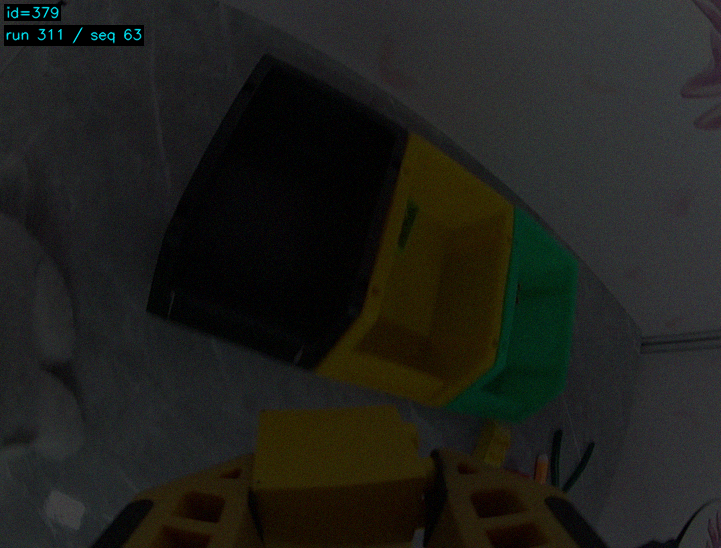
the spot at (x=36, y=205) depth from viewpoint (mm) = 200
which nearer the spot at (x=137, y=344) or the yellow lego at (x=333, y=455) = yellow lego at (x=333, y=455)
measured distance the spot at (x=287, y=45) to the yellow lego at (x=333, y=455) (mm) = 363
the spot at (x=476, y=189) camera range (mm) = 291
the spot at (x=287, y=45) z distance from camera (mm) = 313
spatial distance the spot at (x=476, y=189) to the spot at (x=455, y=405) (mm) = 180
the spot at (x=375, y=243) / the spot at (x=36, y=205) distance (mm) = 254
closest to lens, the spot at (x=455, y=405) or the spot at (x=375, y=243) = spot at (x=375, y=243)
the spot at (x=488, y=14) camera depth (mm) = 229
